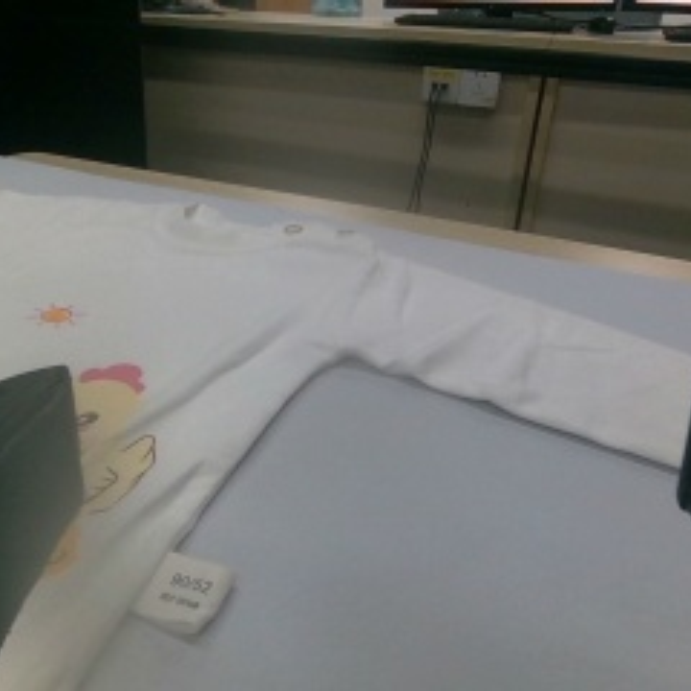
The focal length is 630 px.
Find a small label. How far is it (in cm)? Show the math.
Location: (179, 600)
Endpoints: (164, 629), (202, 562)
Span in pixels = sqrt((202 - 164)**2 + (629 - 562)**2) = 77 px
Physical span ~ 2.2 cm
Distance from the camera = focal length * physical span / span in pixels = 630 * 2.2 / 77 = 18.0 cm
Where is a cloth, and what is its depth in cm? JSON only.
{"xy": [194, 309], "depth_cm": 33.7}
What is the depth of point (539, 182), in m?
1.460
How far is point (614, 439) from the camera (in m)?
0.250
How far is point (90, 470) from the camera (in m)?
0.223
